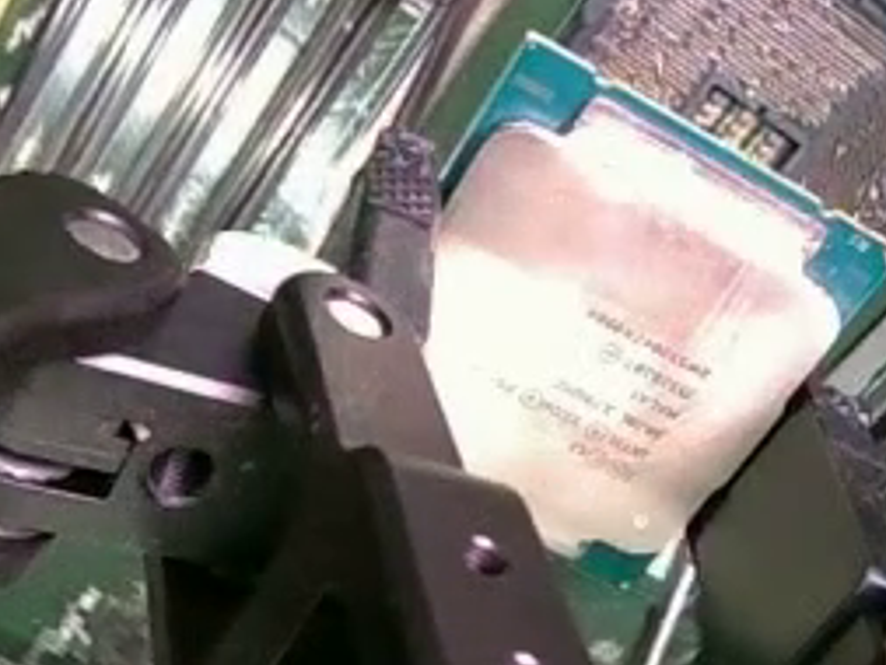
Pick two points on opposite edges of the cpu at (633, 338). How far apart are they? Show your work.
Actual size ≈ 4.2 cm
Endpoints: (440, 220), (768, 421)
Apparent size = √((768 − 440)² + (421 − 220)²) = 385 px
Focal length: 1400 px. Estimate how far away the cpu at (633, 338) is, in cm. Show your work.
Depth = focal length × actual size ÷ apparent size = 1400 × 4.2 ÷ 385 = 15.3 cm
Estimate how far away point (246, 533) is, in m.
0.11
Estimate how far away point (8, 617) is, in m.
0.22
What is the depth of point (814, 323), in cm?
14.4
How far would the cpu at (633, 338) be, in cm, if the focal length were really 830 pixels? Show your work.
Depth = focal length × actual size ÷ apparent size = 830 × 4.2 ÷ 385 = 9.1 cm
